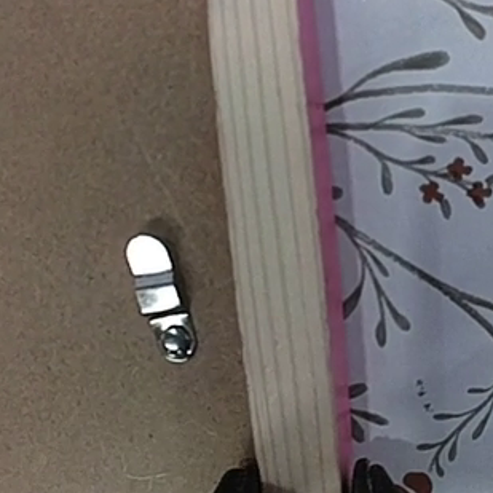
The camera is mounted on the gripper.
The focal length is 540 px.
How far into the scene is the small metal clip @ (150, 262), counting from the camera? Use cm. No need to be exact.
9 cm
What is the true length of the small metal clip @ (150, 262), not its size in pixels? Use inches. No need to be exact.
1 in
